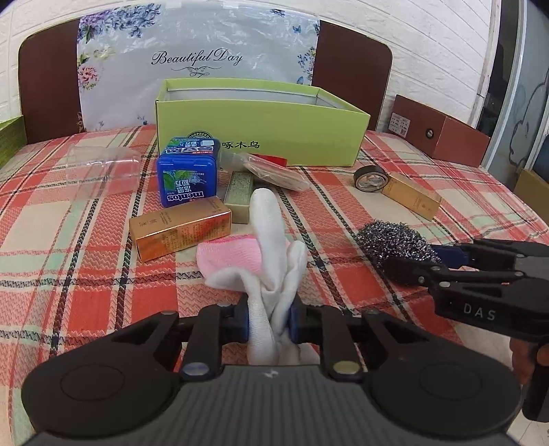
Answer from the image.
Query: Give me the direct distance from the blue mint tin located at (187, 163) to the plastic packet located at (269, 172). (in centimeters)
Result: I get 7.9cm.
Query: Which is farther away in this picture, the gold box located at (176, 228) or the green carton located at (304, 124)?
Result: The green carton sits farther back.
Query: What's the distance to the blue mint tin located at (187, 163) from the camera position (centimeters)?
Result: It's about 20.4cm away.
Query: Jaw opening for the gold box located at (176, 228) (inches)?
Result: Maybe 1.4in.
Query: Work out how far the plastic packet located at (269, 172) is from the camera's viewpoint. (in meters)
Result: 0.241m or so.
